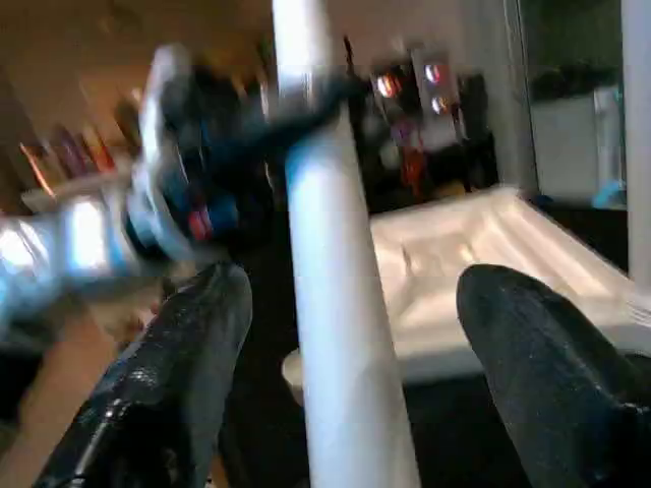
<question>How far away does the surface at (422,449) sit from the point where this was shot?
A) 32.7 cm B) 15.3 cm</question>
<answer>A)</answer>
